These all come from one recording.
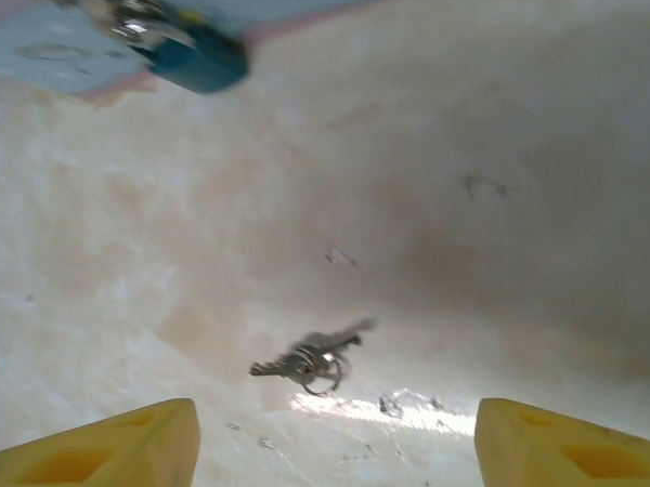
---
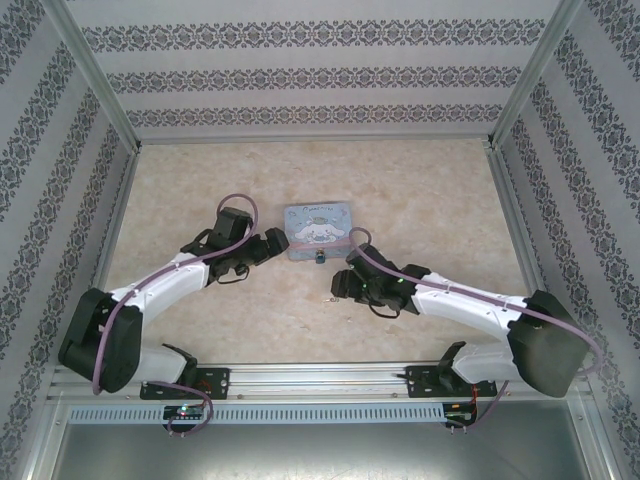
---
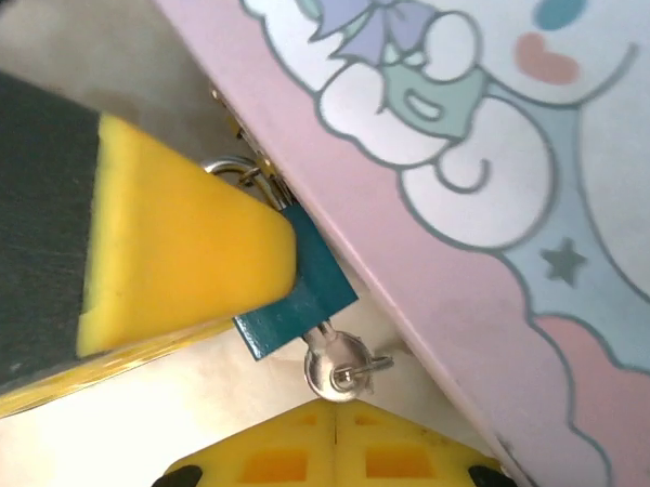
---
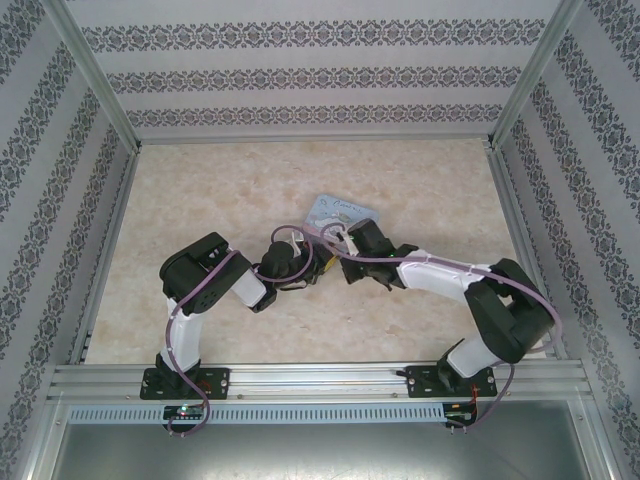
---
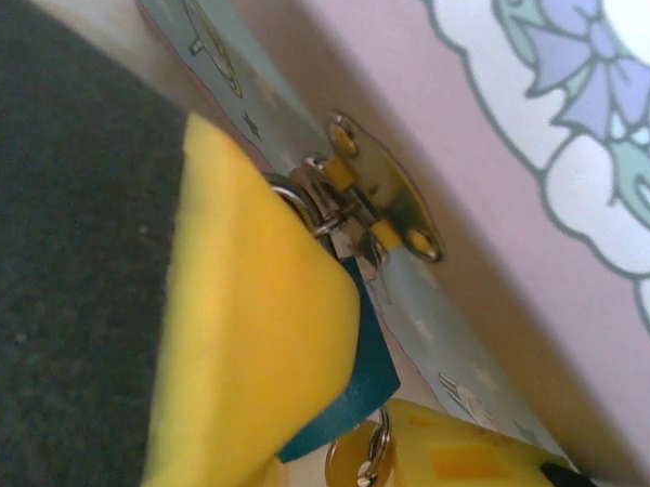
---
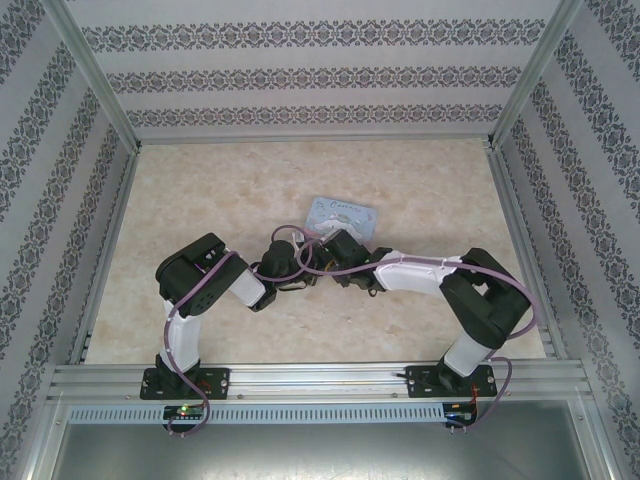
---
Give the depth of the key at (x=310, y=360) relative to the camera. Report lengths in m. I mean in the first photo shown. Around 0.154 m
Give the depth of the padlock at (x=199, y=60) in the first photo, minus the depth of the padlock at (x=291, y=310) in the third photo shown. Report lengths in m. 0.053 m
